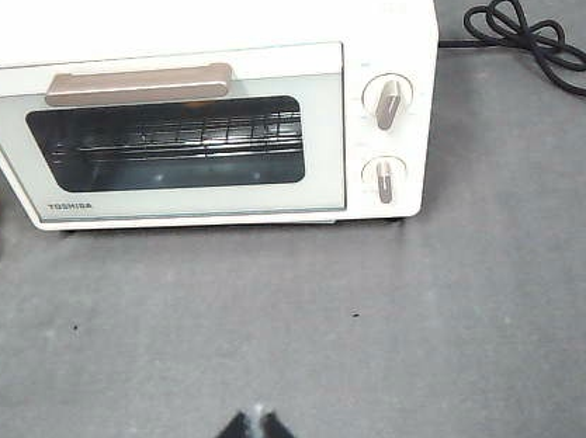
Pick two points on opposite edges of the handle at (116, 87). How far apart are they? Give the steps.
Real size ≈ 13.4 cm
Endpoints: (46, 92), (231, 79)
Size in the image = √((231 - 46)² + (92 - 79)²) = 185 px
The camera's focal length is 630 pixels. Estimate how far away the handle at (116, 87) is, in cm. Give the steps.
Depth = focal length · real size / size in the image = 630 · 13.4 / 185 = 45.6 cm
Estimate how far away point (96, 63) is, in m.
0.46
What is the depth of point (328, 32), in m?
0.43
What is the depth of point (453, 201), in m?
0.60
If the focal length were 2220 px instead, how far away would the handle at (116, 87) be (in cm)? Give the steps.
Depth = focal length · real size / size in the image = 2220 · 13.4 / 185 = 160.8 cm
